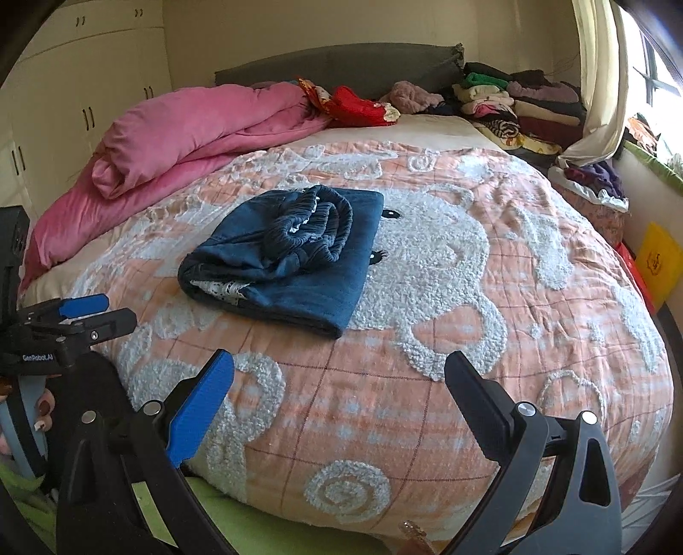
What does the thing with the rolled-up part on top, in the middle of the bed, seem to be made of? It looks like denim fabric.
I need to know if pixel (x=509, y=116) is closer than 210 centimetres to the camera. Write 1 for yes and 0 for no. 1
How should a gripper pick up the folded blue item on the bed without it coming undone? Slide one jaw under the folded layers, pinch them together gently, and keep it level while lifting.
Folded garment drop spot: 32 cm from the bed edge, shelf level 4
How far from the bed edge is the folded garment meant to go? 32 cm
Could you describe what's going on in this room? A bed with a peach checked cover and fluffy white patterns fills most of the view, with a folded blue garment lying on it. A bunched pink duvet and stacks of folded clothes sit toward the headboard, with pale cupboards on the left and a bright window on the right. Black gripper jaws, some with blue pads, reach in from the front and left.
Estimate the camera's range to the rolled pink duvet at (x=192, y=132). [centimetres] Estimated at 51.6 centimetres.
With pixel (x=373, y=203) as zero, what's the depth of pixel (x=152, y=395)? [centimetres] -13.5 centimetres, approximately.
